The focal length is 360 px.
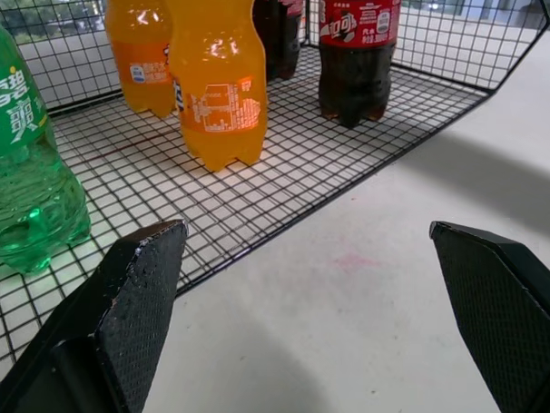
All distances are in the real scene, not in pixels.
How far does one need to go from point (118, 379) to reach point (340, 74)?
0.884ft

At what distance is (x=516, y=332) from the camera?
0.220 ft

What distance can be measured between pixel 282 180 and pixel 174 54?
4.07 inches

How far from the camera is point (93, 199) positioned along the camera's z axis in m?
0.232

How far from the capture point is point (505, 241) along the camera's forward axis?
0.076 m

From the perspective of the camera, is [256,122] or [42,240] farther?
[256,122]

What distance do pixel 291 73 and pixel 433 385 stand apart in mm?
334

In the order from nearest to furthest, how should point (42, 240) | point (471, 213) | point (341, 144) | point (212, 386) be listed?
point (212, 386) → point (42, 240) → point (471, 213) → point (341, 144)

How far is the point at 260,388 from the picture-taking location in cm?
13.8

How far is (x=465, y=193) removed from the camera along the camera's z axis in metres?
0.230

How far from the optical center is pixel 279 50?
0.362m

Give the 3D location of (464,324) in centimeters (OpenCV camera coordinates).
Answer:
(4.7, 2.9, 8.7)

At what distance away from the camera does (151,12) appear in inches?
10.60

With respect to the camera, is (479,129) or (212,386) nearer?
(212,386)

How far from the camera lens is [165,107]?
0.314m

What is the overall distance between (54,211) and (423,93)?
1.110ft

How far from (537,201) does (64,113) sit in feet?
1.259

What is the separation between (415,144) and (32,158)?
0.253m

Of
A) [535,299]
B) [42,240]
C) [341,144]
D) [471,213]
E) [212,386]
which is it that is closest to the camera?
[535,299]

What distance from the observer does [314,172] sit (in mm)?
252

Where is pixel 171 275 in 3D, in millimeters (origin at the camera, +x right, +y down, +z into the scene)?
(-26, 17, 91)

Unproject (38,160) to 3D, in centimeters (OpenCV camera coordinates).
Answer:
(-10.9, -2.1, 16.4)

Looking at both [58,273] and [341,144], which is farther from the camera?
[341,144]
